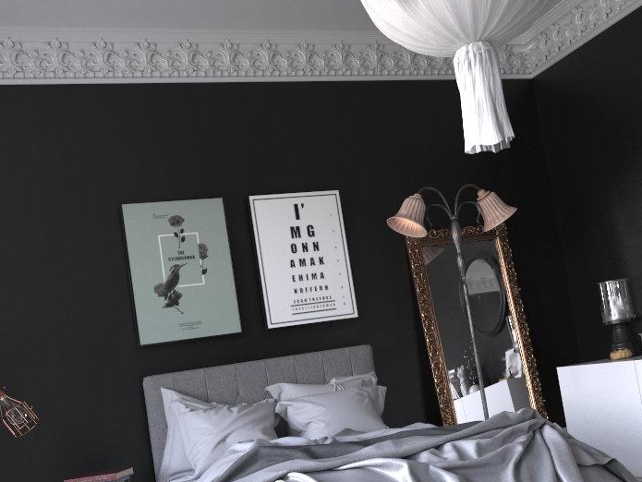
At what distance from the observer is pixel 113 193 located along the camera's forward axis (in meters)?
6.18

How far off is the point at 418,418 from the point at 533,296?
1.57 m

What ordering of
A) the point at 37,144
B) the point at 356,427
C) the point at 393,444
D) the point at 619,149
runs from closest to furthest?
1. the point at 393,444
2. the point at 356,427
3. the point at 37,144
4. the point at 619,149

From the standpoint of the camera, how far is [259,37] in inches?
264

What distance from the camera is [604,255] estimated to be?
688 cm

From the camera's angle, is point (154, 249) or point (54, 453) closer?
point (54, 453)

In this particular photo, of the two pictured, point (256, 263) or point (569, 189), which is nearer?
point (256, 263)

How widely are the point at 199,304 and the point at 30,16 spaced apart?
7.67ft

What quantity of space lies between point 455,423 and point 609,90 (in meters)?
2.99

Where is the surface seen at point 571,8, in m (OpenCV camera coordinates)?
(2.10, -1.94, 6.95)

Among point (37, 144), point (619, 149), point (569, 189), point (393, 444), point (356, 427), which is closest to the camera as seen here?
point (393, 444)

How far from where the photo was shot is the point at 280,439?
505cm

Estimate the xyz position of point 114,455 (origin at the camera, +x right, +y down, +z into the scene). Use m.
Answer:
(-1.48, 1.53, 5.80)

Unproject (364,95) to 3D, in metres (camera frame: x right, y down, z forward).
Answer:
(0.37, -1.23, 7.04)

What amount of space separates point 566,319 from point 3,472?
15.7 ft

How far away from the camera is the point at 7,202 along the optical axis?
592 cm

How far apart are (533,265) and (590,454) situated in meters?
3.40

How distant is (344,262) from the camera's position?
6.63m

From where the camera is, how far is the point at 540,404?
681 centimetres

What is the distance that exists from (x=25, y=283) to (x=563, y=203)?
4.57m

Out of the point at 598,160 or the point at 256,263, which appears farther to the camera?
the point at 598,160

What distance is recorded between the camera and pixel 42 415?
5.70m

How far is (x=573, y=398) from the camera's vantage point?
6.36 metres
